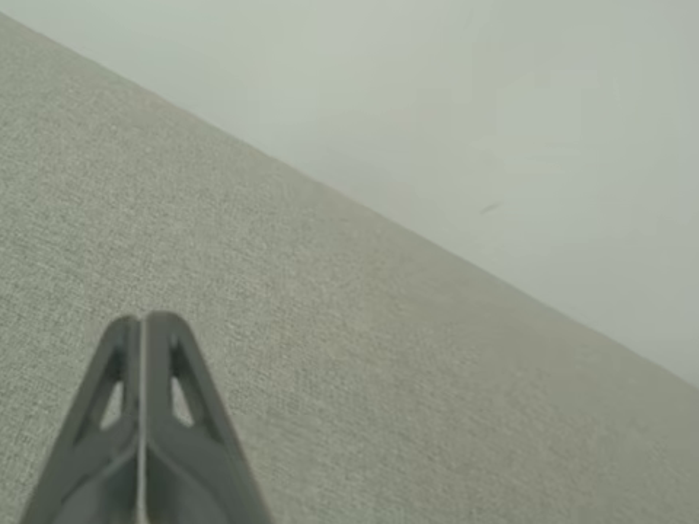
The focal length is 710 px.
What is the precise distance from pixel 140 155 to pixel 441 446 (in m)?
0.203

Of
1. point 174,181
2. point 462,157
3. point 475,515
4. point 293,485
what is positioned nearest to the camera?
point 293,485

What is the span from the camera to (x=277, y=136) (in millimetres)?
664

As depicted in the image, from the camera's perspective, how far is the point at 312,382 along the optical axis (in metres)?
0.292

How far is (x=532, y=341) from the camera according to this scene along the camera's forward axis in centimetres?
46.9

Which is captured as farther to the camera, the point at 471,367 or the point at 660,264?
the point at 660,264

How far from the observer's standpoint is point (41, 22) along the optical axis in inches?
23.10

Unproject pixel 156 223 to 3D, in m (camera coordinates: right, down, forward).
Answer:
(-0.085, -0.018, 0.315)

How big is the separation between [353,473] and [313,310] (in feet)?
0.292

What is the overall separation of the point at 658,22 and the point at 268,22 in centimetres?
30.5

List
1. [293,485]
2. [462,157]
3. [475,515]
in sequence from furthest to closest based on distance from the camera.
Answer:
[462,157] > [475,515] > [293,485]

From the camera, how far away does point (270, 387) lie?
274 mm

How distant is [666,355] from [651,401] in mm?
335

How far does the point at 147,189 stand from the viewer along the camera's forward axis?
1.101 feet

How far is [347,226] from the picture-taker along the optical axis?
446 mm

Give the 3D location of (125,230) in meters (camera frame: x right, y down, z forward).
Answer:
(-0.093, -0.015, 0.296)

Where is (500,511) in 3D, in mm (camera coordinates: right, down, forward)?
(59, 100, 304)

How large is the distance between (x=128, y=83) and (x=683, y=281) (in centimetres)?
57.2

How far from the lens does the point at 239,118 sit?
2.137 feet

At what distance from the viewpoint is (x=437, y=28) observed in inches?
25.16

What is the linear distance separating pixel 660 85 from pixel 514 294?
0.886ft

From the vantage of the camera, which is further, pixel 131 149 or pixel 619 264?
pixel 619 264

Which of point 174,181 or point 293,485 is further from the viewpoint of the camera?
point 174,181
